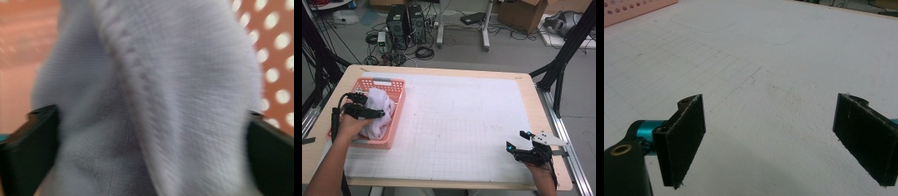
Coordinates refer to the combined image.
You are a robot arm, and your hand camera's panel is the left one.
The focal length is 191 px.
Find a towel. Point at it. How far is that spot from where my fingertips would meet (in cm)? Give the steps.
Where the fingertips would meet: pixel (139, 116), depth ≈ 11.2 cm
Towel: pixel (147, 114), depth ≈ 7.4 cm
Ahead = object depth - fingertip depth = 7.4 - 11.2 = -3.8 cm
Right of the fingertips ≈ -0.1 cm
Down from the fingertips ≈ -0.3 cm
Distance = √(ahead² + right² + down²) = √((-3.8)² + (-0.1)² + (-0.3)²) = 3.8 cm
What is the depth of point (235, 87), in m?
0.078
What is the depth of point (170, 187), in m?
0.076
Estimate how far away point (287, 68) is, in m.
0.162
